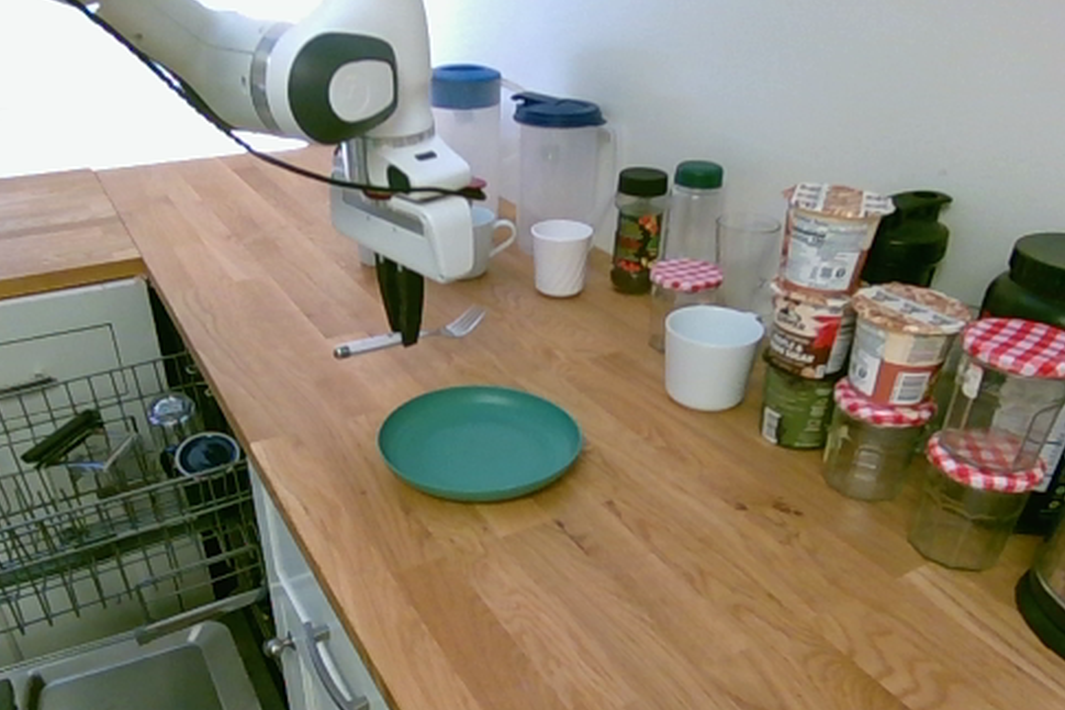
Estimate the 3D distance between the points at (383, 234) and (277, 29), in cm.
21.4
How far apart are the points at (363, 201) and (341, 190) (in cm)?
3.8
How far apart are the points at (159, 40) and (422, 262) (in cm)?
27.8
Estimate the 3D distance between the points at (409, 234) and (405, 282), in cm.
6.6
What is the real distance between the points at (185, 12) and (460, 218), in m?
0.274
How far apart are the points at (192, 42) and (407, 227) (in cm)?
23.2
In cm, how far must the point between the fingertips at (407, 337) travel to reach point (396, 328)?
1.7
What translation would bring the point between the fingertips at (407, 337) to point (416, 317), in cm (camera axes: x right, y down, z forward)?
1.1, -1.8, -2.2
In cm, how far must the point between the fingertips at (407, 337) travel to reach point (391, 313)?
3.2
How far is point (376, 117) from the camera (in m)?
0.714
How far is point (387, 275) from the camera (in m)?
0.880
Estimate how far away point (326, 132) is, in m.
0.693
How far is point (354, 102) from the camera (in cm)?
69.0
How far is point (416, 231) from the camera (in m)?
0.793
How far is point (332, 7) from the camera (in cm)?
68.2
